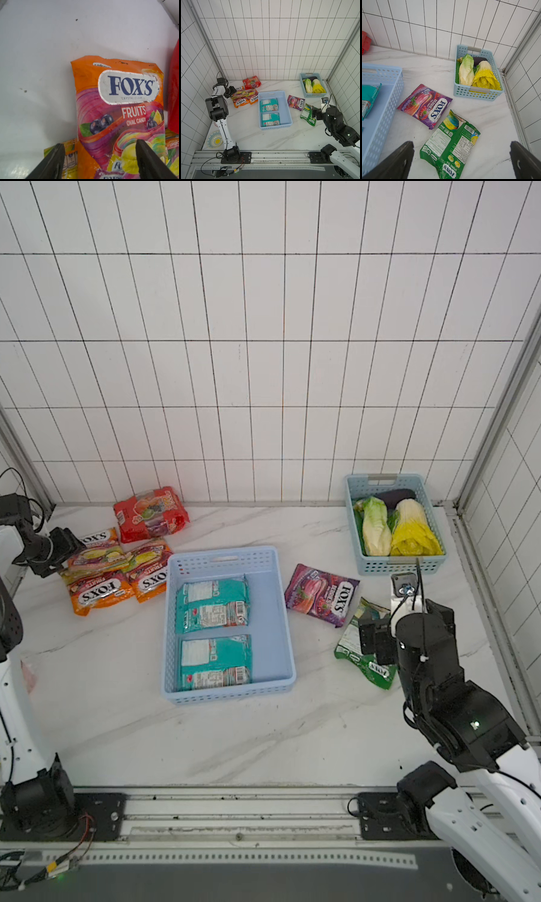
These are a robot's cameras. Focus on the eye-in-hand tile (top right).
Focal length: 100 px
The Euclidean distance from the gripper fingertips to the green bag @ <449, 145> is 247 mm.
